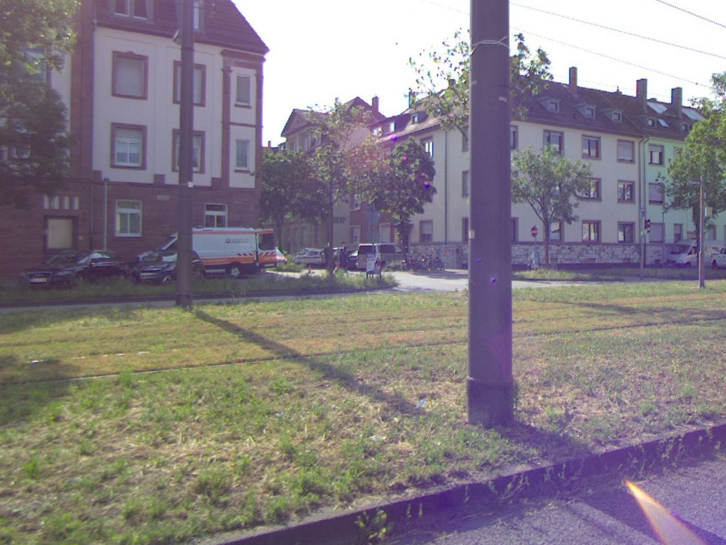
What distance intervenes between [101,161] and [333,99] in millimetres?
12663

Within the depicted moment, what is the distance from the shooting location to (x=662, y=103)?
56.8m

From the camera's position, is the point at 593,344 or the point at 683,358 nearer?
the point at 683,358

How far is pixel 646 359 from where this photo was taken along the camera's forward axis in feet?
22.3

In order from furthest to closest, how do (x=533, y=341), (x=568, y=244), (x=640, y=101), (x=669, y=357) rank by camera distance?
(x=640, y=101)
(x=568, y=244)
(x=533, y=341)
(x=669, y=357)

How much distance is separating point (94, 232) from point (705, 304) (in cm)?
2910

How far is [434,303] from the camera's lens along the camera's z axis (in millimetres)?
14356

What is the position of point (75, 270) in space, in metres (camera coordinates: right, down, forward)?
(-9.44, -0.13, 23.41)

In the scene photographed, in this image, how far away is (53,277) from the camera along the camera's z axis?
22.7 meters

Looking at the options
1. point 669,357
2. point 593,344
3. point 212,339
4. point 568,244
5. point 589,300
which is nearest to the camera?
point 669,357

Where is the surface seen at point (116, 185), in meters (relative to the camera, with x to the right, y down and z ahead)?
(-11.96, -4.18, 34.07)

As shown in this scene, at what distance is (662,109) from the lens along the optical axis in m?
54.8

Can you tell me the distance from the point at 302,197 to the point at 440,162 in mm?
20318

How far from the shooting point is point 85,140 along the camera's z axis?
33114 millimetres

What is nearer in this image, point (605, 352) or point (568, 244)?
point (605, 352)

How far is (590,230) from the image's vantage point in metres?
47.8

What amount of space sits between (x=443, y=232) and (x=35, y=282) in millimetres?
29864

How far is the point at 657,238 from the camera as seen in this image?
1995 inches

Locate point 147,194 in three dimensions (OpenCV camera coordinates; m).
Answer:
(-10.74, -3.85, 34.65)

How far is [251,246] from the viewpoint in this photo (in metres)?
33.5

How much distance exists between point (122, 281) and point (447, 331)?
16.1m

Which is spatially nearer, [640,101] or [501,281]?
[501,281]

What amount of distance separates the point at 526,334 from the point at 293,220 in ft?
230
